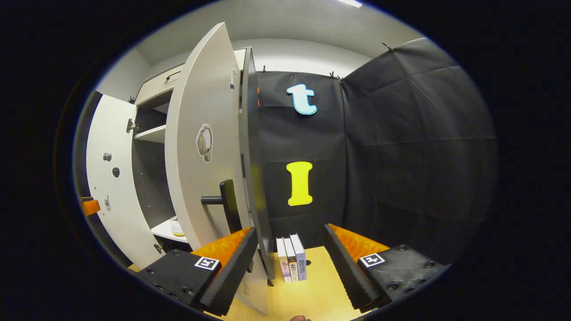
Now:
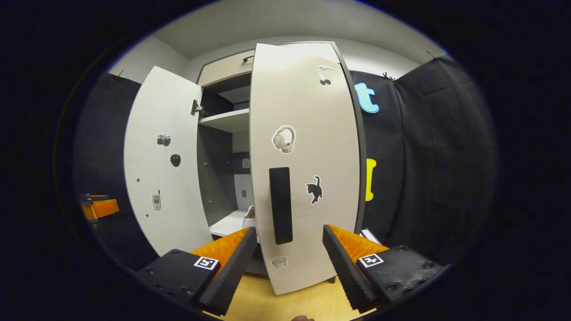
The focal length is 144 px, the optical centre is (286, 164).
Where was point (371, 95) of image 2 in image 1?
[309, 96]
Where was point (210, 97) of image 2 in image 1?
[145, 113]
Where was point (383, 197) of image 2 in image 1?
[325, 200]
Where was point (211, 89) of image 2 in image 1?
[145, 106]
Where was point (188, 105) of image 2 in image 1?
[124, 124]
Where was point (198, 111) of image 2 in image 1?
[132, 129]
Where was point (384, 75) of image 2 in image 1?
[331, 74]
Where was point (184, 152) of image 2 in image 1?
[122, 165]
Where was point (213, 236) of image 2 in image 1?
[155, 237]
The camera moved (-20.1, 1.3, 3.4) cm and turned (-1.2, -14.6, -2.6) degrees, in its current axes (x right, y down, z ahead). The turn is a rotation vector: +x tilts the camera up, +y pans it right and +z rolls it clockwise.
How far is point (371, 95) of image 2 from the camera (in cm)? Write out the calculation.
Match in image 1: (309, 96)
Lens distortion: too large to triangulate
Depth: about 82.7 cm
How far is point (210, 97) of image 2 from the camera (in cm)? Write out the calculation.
Match in image 1: (145, 113)
Lens distortion: too large to triangulate
Depth: about 45.4 cm
